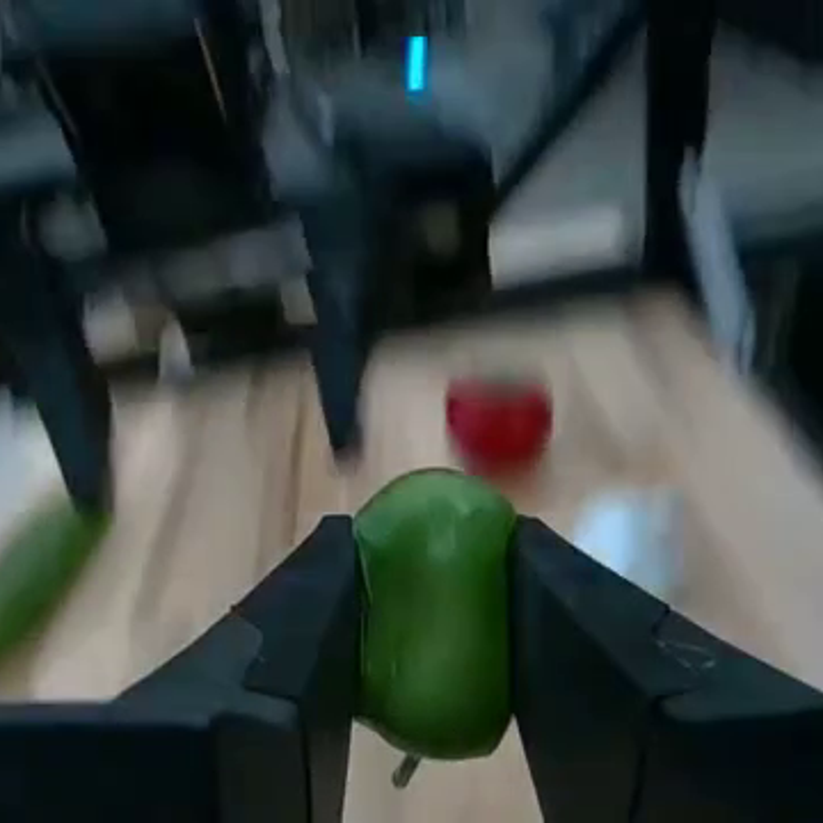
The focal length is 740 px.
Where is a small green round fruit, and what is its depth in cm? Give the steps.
Position in the image: (428, 606)
Edge pixels: (435, 469), (435, 757)
Size in the image = 757 - 469 = 288 px
True size ~ 3.5 cm
Distance = focal length * true size / size in the image = 740 * 3.5 / 288 = 9.0 cm
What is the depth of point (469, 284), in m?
0.247
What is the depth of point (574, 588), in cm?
8.0
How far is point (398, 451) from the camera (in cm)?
51.5
